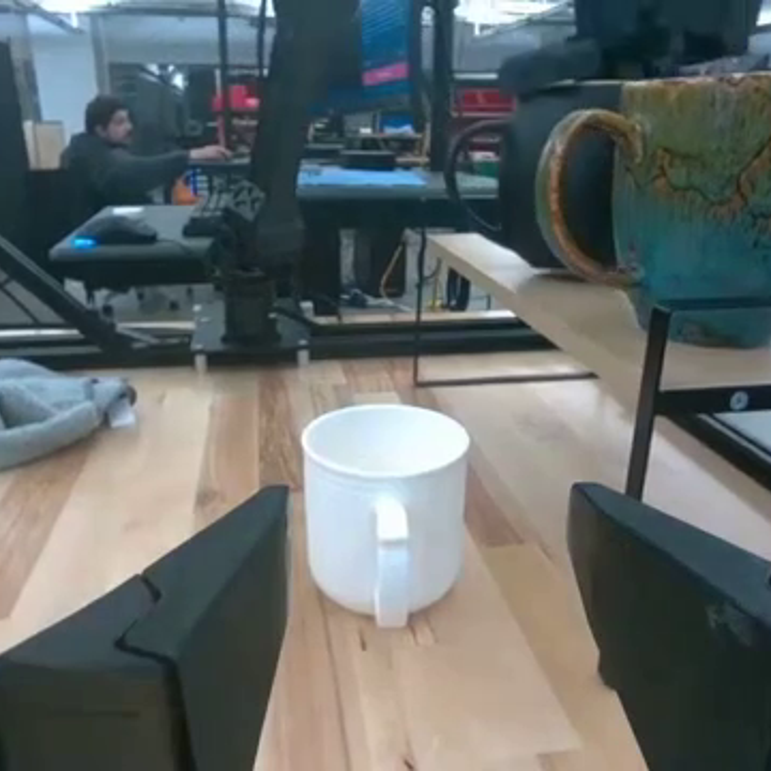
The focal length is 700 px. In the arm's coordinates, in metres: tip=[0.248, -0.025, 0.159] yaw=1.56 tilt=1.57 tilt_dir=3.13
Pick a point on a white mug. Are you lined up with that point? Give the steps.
White mug: pixel (384, 448)
Where the gripper would land if lowered straight down: below the picture
Error right in the picture ≈ 0.007 m
Error up in the picture ≈ 0.264 m
Picture right, in the arm's axes = (cos(yaw), sin(yaw)) = (cos(1.56), sin(1.56)) = (0.011, 1.000)
Picture up, in the arm's axes = (-sin(yaw), cos(yaw)) = (-1.000, 0.011)
Move = error right × picture right + error up × picture up = 0.007 × (0.011, 1.000) + 0.264 × (-1.000, 0.011) = (-0.264, 0.010) m
Target = tip + move = (0.248, -0.025) + (-0.264, 0.010) = (-0.016, -0.015) m
Length of the move = √((-0.264)² + 0.010²) = 0.264 m
Lined up (within 0.02 m)? 0.264 ≥ 0.02, so no
